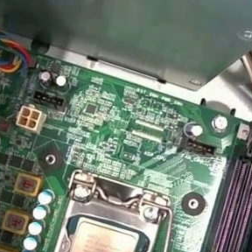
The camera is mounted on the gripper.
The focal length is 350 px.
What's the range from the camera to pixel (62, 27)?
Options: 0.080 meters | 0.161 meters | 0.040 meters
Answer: 0.161 meters
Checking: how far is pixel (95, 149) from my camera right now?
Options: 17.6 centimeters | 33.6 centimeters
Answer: 17.6 centimeters
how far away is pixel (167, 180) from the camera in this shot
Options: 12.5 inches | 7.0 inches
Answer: 7.0 inches
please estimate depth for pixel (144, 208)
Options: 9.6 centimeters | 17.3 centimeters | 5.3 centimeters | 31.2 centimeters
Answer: 17.3 centimeters
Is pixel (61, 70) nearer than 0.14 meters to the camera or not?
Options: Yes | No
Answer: No
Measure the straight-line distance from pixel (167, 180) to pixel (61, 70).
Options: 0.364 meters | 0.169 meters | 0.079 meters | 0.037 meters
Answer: 0.079 meters
